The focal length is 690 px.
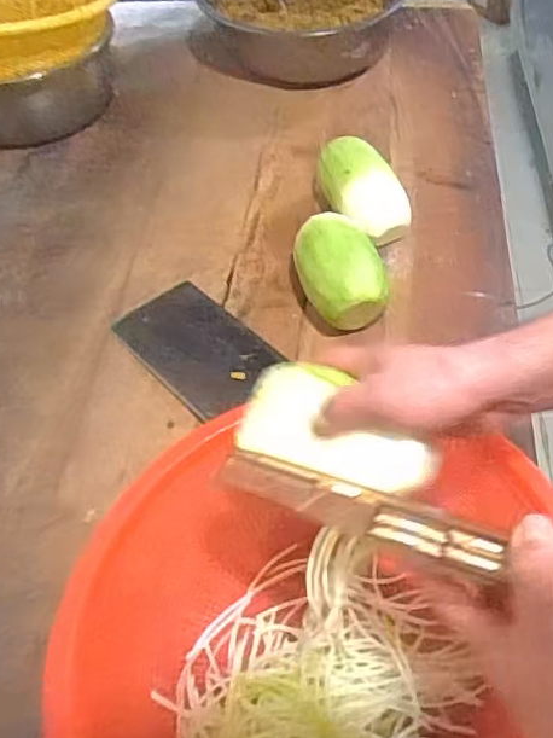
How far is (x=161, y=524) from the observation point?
0.552 metres

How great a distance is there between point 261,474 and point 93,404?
11.84 inches

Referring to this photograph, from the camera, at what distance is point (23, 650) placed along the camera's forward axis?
0.577 meters

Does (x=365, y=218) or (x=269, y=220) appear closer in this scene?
(x=365, y=218)

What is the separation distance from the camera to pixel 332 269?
0.678 meters

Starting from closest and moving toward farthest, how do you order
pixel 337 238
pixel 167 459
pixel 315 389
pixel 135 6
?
pixel 315 389
pixel 167 459
pixel 337 238
pixel 135 6

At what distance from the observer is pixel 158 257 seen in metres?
0.826

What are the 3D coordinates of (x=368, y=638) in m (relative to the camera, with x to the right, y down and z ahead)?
(0.071, 0.191, 0.517)

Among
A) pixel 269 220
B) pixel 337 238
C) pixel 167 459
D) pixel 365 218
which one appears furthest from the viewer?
pixel 269 220

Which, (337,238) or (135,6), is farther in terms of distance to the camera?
(135,6)

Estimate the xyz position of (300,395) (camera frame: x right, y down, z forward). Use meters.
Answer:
(0.020, 0.016, 0.488)

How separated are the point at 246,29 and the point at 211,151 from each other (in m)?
0.181

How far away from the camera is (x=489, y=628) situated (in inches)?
14.32

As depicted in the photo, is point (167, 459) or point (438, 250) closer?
point (167, 459)

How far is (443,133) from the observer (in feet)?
2.971

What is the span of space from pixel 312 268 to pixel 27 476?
1.027 feet

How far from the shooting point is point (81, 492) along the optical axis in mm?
648

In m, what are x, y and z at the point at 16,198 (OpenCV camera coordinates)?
(-0.328, -0.230, 0.962)

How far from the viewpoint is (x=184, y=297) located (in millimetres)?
778

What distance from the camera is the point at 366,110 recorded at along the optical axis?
96.6 centimetres

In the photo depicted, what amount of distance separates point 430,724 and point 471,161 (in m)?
0.663

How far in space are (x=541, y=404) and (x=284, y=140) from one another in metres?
0.677

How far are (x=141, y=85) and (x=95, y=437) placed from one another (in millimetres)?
671
